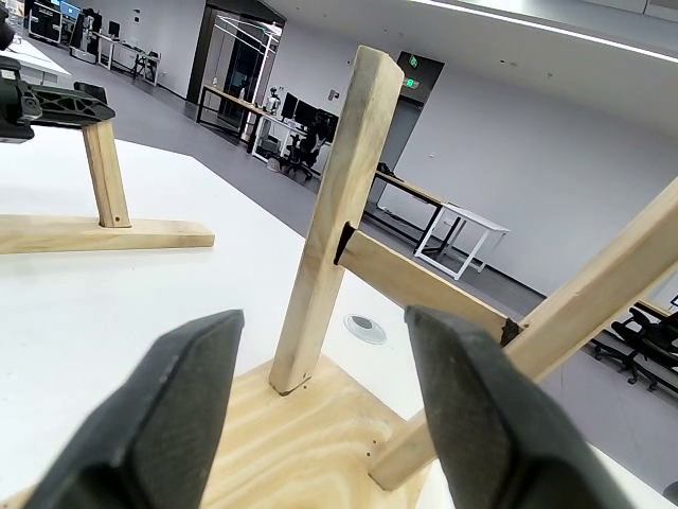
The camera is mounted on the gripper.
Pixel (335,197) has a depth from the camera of 18 cm.
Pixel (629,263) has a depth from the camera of 12 cm.
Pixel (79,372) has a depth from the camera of 20 cm.
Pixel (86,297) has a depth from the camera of 25 cm.
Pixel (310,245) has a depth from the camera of 19 cm.
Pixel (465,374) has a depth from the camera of 7 cm.
